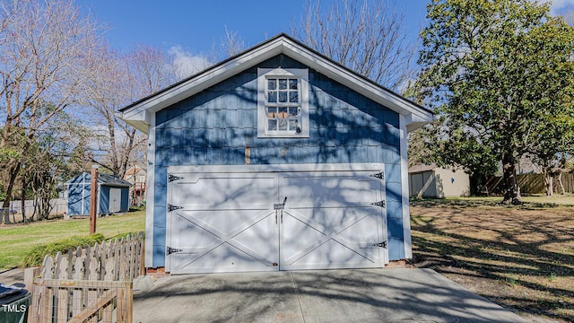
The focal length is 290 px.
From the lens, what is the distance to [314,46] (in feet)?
51.0

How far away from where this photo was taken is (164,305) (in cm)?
428

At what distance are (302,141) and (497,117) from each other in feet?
41.2

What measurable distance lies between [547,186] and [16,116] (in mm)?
34332

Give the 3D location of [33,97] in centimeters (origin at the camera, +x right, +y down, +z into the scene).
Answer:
(-1387, -351, 1570)

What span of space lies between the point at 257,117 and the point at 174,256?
3.25m

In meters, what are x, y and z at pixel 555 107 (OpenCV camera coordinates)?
(11.67, -2.36, 12.46)

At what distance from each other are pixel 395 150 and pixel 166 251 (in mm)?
5152

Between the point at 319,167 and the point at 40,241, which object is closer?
the point at 319,167

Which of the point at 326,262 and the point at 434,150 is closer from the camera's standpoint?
the point at 326,262

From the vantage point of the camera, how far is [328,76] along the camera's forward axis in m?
6.22

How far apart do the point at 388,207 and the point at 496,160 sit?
37.8 feet

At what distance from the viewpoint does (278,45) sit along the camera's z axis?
594 cm

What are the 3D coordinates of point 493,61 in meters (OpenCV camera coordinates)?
(9.85, -4.76, 13.66)

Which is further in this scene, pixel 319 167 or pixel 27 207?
pixel 27 207

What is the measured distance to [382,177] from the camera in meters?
6.10

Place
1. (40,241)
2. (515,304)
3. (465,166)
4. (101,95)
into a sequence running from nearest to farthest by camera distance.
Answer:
(515,304) → (40,241) → (465,166) → (101,95)

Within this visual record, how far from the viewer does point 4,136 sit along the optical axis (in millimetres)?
15391

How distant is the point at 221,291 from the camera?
4816 millimetres

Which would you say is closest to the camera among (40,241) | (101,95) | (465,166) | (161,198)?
(161,198)

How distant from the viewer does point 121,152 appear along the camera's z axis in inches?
981

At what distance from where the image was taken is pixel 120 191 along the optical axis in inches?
859

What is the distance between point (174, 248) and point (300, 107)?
386 cm
